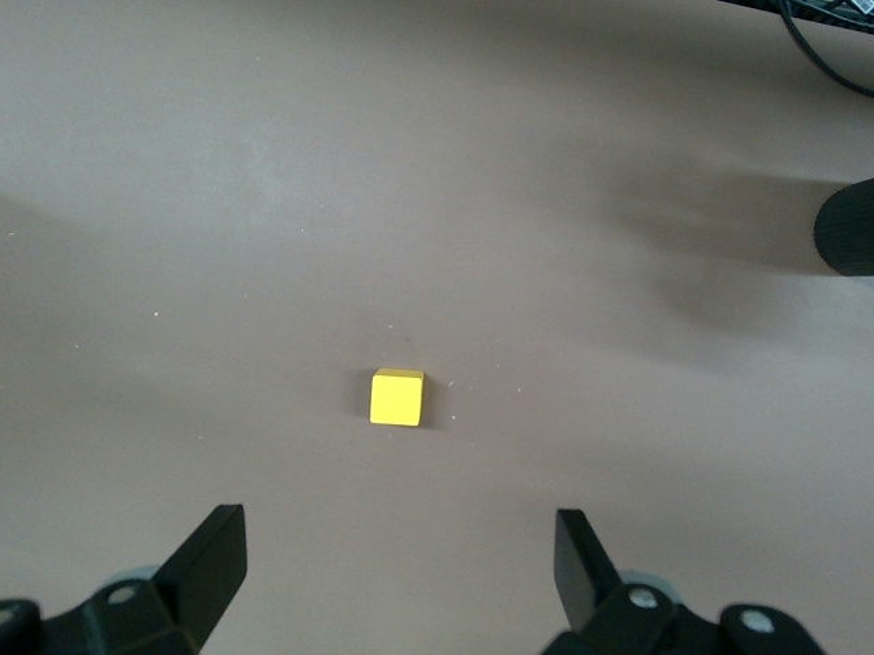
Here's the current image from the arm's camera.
Q: Tell the distance of the fingers tips to the block. (in millimeters) No need to be exact. Don't use digits.
A: Three hundred sixty-nine millimetres
